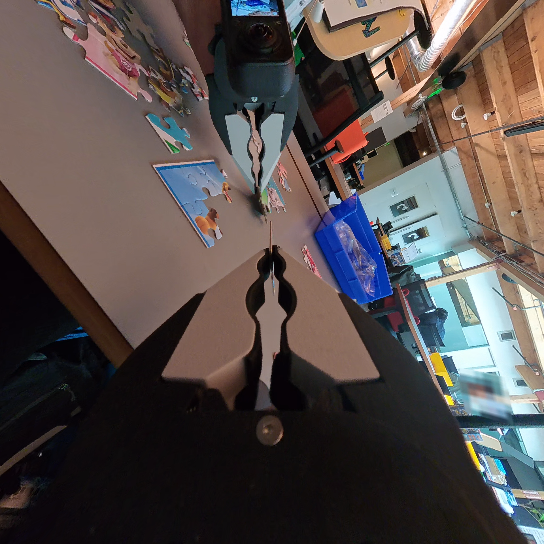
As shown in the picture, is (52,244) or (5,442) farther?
(5,442)

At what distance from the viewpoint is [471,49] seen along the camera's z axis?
361.5 centimetres

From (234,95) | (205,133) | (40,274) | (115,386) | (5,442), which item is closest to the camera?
(115,386)

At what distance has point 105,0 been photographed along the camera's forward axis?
20.9cm

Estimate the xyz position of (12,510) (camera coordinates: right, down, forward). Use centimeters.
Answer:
(-35.8, 32.9, 31.4)

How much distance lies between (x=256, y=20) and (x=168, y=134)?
0.121m

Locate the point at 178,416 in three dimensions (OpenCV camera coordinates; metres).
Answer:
(-0.022, 0.034, 0.054)

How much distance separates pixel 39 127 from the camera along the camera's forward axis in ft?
0.425

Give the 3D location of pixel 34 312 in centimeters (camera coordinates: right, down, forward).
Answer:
(-13.4, 2.3, 12.9)

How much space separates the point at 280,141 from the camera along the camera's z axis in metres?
0.262

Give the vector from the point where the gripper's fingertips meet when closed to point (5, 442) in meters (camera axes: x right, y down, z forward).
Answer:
(-0.451, 0.303, 0.234)

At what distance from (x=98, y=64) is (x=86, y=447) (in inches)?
10.08

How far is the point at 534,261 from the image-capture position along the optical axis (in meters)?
4.953

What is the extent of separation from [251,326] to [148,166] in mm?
177

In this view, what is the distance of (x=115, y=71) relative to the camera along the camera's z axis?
0.622 feet

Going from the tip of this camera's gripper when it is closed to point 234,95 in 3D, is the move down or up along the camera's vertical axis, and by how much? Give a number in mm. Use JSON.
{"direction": "up", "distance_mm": 155}

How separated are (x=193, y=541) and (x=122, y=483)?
1.6 centimetres

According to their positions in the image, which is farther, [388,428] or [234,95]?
[234,95]

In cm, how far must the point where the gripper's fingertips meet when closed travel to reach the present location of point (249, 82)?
11.2

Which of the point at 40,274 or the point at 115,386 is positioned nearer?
the point at 115,386

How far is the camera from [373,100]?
1.190 metres

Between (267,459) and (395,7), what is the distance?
2.266ft

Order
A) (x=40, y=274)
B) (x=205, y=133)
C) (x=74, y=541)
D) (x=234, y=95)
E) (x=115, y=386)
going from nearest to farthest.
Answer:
(x=74, y=541)
(x=115, y=386)
(x=40, y=274)
(x=234, y=95)
(x=205, y=133)

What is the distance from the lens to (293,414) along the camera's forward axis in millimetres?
52

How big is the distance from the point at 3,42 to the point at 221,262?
183 mm

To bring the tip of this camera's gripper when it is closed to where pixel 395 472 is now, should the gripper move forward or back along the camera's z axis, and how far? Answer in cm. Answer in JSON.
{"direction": "back", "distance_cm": 10.9}

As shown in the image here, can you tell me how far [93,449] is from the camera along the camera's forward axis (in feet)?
0.162
